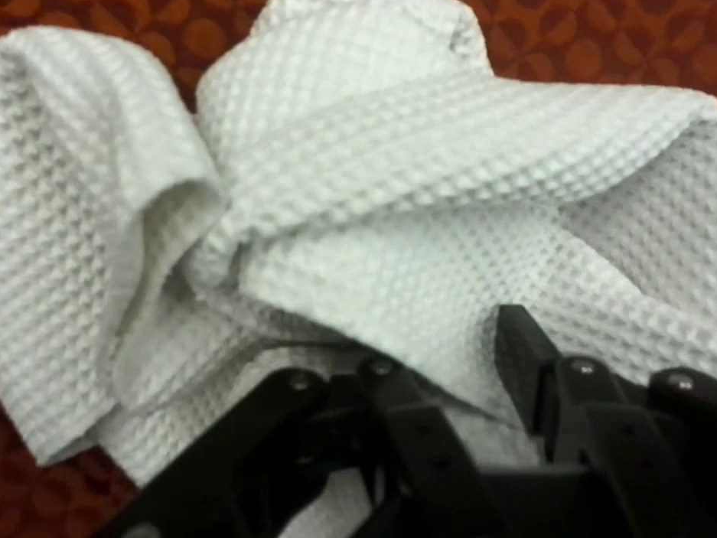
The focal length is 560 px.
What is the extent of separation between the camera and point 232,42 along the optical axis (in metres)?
0.181

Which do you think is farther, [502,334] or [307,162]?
[502,334]

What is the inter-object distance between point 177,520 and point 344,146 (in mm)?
85

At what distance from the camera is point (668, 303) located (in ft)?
0.540

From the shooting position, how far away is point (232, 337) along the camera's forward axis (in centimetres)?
14.9

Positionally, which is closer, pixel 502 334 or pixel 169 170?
pixel 169 170

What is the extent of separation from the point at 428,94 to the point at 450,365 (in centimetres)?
7.1

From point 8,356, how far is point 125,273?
0.067 metres

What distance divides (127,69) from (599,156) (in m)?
0.114

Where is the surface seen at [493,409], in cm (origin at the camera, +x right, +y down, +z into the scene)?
(3.8, 3.9, 15.7)

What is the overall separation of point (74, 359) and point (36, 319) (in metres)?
0.016

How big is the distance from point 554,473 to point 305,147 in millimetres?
85

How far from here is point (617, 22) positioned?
189 mm

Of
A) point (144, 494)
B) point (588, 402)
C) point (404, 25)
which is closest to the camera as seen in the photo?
point (144, 494)

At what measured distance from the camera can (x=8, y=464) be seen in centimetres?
19.3

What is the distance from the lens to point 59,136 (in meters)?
0.132

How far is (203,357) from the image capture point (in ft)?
0.494

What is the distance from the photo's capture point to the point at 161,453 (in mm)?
186

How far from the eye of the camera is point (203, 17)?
178 millimetres

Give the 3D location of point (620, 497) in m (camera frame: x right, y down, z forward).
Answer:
(0.037, 0.032, 0.081)

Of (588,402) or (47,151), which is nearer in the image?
(588,402)

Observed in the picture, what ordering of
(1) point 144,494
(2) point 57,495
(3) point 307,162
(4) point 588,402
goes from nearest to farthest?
(1) point 144,494, (4) point 588,402, (3) point 307,162, (2) point 57,495

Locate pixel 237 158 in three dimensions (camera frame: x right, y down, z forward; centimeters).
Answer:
(-2.8, -2.6, 13.1)
